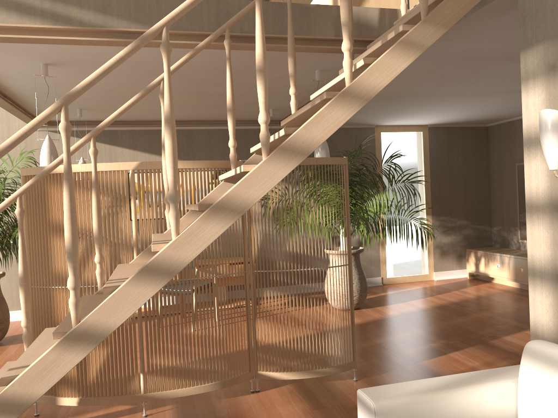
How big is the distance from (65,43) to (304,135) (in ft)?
5.93

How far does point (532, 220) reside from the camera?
8.12 feet

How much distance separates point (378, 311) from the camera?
18.6 feet

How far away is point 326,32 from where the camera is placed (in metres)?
3.37

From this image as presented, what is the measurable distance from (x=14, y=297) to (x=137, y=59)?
13.0 feet

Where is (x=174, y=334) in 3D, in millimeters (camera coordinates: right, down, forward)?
(-681, 823, 3152)

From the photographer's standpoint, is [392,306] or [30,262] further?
[392,306]

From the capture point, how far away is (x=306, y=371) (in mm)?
3377

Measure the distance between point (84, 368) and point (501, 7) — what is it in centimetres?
334

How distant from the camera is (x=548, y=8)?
231 centimetres

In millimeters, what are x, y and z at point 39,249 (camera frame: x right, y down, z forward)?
(-1549, 259, 3126)

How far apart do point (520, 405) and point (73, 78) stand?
3981 mm

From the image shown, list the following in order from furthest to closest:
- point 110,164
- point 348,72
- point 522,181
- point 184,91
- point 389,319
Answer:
point 522,181, point 389,319, point 184,91, point 110,164, point 348,72

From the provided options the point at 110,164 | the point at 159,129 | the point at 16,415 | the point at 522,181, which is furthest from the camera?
the point at 522,181

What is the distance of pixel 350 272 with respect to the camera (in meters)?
3.53

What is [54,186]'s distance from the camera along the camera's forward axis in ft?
10.2

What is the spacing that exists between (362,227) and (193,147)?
2.56m

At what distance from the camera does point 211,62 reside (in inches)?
152

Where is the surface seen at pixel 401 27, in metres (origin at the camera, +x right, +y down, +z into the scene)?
(0.61, -0.91, 2.41)

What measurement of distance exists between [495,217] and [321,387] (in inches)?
211

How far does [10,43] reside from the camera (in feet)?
10.5

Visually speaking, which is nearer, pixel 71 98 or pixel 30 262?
pixel 71 98

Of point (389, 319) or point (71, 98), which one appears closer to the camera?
point (71, 98)
